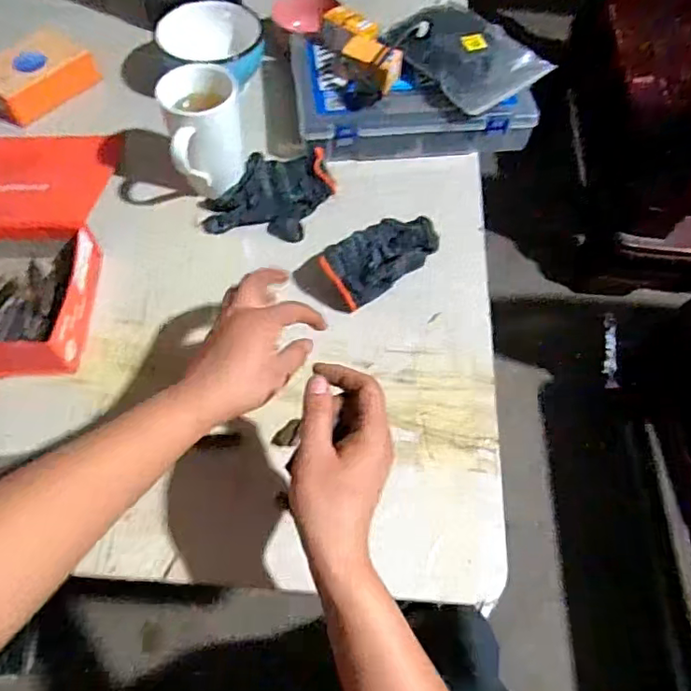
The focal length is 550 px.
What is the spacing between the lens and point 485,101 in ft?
2.131

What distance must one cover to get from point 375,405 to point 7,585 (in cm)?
23.4

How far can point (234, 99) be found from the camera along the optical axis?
0.592 meters

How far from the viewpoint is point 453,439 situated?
0.529 meters

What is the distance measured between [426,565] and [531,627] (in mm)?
549

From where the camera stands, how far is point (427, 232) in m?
0.623

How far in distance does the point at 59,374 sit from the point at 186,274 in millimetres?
169

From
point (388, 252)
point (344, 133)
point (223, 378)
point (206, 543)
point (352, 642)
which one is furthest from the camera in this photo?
point (206, 543)

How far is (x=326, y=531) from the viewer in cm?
34.9

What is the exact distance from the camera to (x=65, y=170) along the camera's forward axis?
66.7 cm

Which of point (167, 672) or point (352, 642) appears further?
point (167, 672)

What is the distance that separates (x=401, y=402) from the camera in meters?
0.544

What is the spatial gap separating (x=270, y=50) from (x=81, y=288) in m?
0.446

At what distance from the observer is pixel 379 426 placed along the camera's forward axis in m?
0.381

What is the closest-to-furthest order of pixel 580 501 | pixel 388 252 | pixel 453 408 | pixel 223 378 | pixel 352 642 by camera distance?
pixel 352 642
pixel 223 378
pixel 453 408
pixel 388 252
pixel 580 501

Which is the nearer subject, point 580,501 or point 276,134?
point 276,134

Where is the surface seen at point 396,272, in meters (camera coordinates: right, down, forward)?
(0.054, -0.077, 0.583)

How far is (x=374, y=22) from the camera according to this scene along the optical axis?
67.9 centimetres

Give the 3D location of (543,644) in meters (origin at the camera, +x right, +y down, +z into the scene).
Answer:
(0.313, 0.473, 0.873)

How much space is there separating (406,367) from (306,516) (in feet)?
0.809

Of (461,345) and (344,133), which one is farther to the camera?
(344,133)

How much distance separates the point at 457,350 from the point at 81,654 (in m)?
0.720

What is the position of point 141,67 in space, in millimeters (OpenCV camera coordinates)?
(-274, -373, 742)
